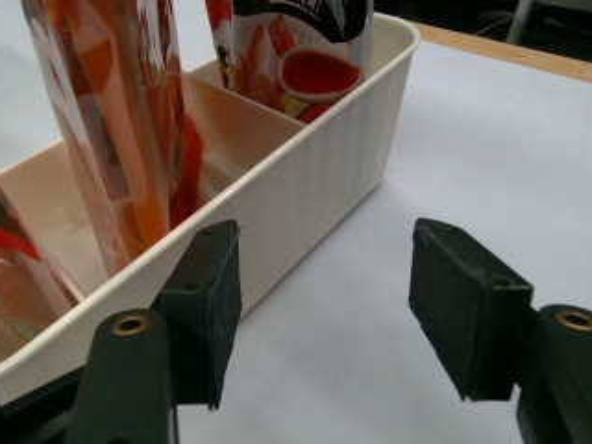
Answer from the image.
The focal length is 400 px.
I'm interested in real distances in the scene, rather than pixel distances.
Kindly provide the distance between point column 322, row 376 and point column 245, row 91.
16.5 centimeters
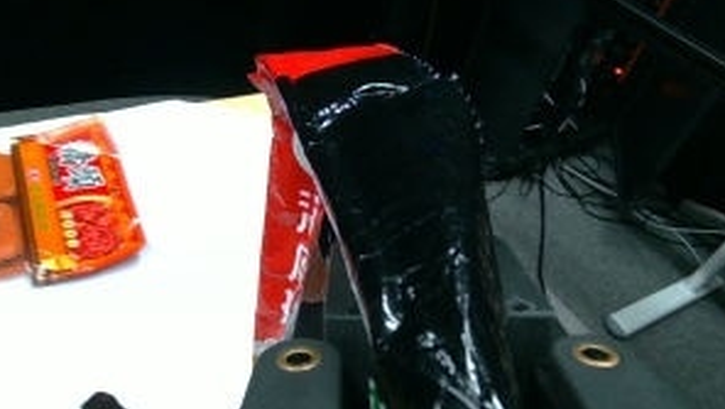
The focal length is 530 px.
Kindly provide the distance between the packet at column 405, row 224 and point column 642, row 106.
198.6 centimeters
